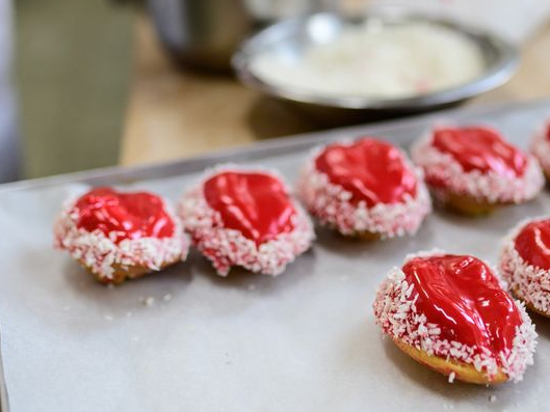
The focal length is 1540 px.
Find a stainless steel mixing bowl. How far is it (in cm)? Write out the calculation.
Position in the image: (358, 105)
Edge pixels: (233, 62), (515, 72)
Apparent size = √((515 − 233)² + (72 − 62)²) = 282 px
Actual size ≈ 18.2 cm
Distance = focal length × actual size ÷ apparent size = 1540 × 18.2 ÷ 282 = 99.4 cm
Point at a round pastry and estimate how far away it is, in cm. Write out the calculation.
Position in the image: (455, 319)
Edge pixels: (386, 278), (530, 361)
Apparent size = √((530 − 386)² + (361 − 278)²) = 166 px
Actual size ≈ 8.1 cm
Distance = focal length × actual size ÷ apparent size = 1540 × 8.1 ÷ 166 = 75.1 cm
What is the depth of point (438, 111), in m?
0.97
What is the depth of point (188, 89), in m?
1.08
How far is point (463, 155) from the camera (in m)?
0.87
